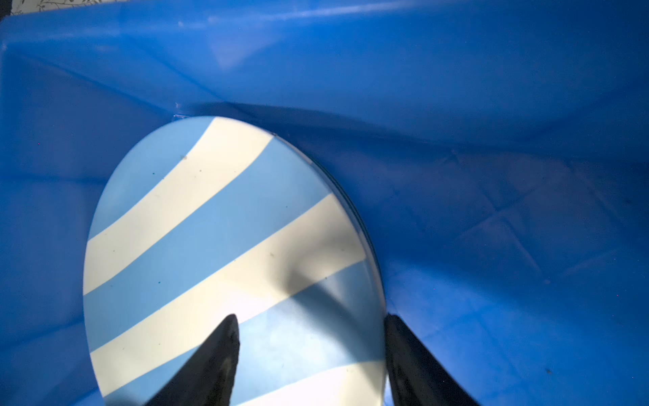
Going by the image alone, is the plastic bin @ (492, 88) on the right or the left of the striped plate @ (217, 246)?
Right
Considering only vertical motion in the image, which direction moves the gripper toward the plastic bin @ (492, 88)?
Up
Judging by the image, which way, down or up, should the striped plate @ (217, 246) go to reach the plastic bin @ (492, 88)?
Up
